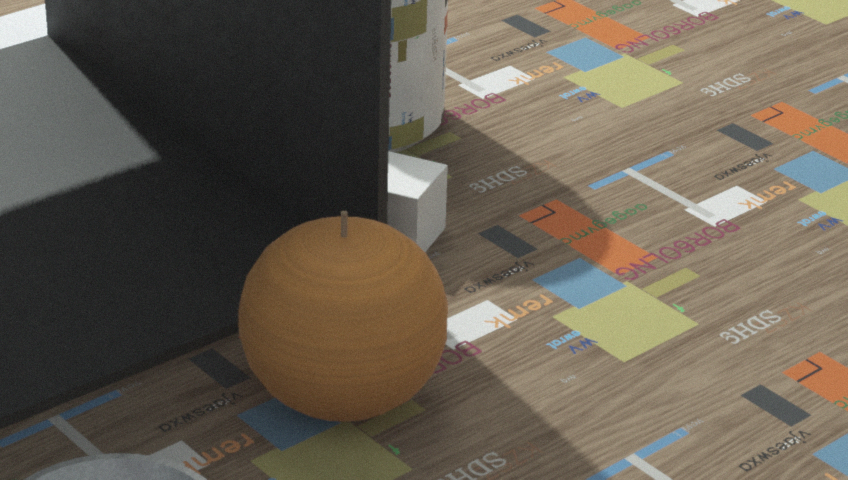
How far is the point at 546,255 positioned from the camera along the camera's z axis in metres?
0.90

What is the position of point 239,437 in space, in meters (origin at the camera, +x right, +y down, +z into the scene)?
(-0.070, 0.075, 0.778)

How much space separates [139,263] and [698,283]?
0.24 m

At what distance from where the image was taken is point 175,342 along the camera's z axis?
82.0cm

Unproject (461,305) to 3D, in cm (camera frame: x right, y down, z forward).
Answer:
(1.6, 2.8, 85.9)

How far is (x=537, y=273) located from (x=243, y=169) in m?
0.15

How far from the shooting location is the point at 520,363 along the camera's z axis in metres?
0.82

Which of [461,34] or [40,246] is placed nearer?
[40,246]

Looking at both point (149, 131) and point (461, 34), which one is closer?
point (149, 131)

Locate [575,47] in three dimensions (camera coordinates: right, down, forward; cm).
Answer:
(8.0, -10.1, 107.2)

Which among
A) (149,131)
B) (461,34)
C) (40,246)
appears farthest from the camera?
(461,34)

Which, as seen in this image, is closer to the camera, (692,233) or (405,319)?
(405,319)

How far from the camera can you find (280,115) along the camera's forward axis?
0.90 meters

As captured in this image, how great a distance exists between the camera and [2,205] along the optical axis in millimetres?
908

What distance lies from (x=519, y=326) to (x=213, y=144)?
7.53 inches

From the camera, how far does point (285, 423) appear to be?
786mm

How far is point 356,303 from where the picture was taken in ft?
2.44

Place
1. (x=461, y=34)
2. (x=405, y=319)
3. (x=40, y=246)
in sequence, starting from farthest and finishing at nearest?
(x=461, y=34)
(x=40, y=246)
(x=405, y=319)

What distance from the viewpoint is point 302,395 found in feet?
2.48

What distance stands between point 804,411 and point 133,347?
0.27 metres

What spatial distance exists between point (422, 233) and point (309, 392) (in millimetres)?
149

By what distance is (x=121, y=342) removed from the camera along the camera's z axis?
81.9cm

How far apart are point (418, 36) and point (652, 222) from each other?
13.7 cm
